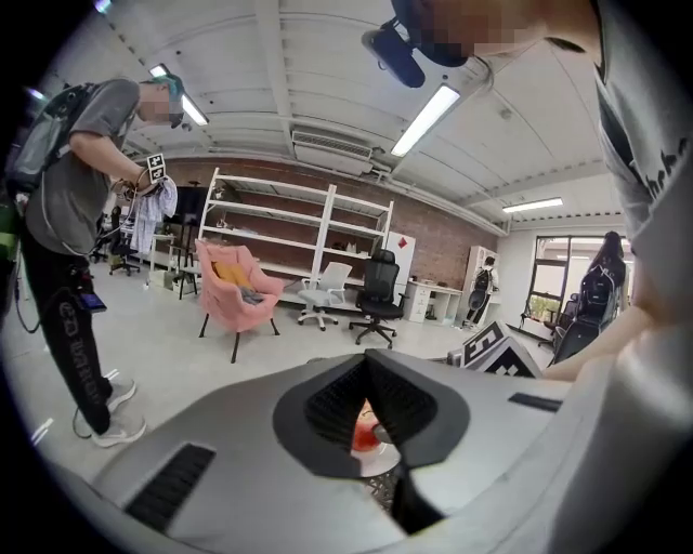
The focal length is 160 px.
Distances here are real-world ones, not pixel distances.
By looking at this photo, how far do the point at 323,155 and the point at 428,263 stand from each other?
2.879 m

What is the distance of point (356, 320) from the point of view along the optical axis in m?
2.347

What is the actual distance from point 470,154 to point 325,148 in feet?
7.064

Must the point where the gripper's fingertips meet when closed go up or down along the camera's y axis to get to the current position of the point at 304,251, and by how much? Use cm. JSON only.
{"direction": "up", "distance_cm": 45.9}

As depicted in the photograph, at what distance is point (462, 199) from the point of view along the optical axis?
306.0cm

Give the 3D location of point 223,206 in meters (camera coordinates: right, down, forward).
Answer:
(-1.931, -1.039, 1.968)

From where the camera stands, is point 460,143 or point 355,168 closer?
point 460,143

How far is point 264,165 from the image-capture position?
97.39 inches

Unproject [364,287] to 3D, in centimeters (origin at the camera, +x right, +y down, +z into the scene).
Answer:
(16.3, 16.5, 220.7)

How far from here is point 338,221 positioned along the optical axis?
283.1 cm

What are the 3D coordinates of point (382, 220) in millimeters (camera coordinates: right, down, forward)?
(525, -956, 2723)

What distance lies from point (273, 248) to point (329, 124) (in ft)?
6.863

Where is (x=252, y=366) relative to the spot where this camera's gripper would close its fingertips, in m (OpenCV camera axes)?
(-0.742, 0.621, 0.894)

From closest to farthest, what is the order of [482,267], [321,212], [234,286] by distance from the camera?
[234,286]
[321,212]
[482,267]

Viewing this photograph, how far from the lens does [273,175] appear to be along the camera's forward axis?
2537 millimetres

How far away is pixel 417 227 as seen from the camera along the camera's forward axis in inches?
125.12

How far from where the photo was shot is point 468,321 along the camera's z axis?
3077mm

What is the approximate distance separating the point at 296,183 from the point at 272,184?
695mm

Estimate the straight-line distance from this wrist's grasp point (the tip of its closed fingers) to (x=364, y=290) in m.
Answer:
2.084

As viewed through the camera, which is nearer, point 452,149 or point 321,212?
point 452,149

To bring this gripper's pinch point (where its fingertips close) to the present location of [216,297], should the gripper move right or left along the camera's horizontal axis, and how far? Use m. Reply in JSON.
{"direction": "left", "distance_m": 1.027}

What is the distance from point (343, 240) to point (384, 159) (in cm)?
161.3

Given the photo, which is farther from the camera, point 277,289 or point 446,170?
point 446,170

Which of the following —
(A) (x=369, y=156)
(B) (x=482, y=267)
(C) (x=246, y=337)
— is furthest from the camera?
(B) (x=482, y=267)

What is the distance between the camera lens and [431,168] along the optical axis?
2387 millimetres

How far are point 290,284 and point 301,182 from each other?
6.034 feet

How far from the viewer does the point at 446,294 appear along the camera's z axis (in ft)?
9.902
